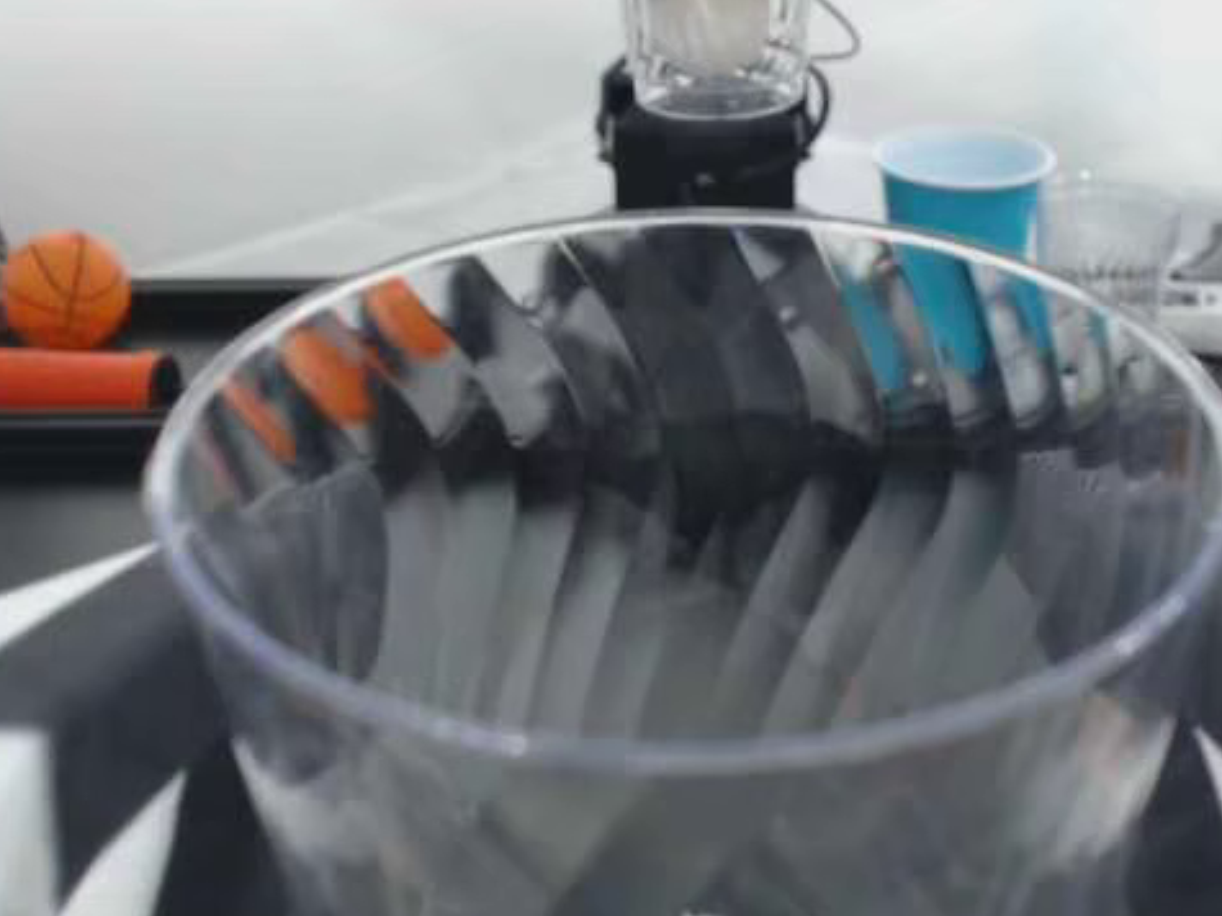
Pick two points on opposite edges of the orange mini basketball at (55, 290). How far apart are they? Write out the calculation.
Physical size ≈ 6.6 cm
Opposite edges: (1, 290), (129, 290)
Apparent size = 129 - 1 = 128 px
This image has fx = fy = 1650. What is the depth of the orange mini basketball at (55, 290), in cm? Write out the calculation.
Distance = focal length · physical size / apparent size = 1650 · 6.6 / 128 = 85.1 cm
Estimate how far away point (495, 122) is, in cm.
109.4
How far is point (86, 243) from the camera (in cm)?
89.7
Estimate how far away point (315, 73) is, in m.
1.023
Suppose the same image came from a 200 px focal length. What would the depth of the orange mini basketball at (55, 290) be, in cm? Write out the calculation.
Distance = focal length · physical size / apparent size = 200 · 6.6 / 128 = 10.3 cm
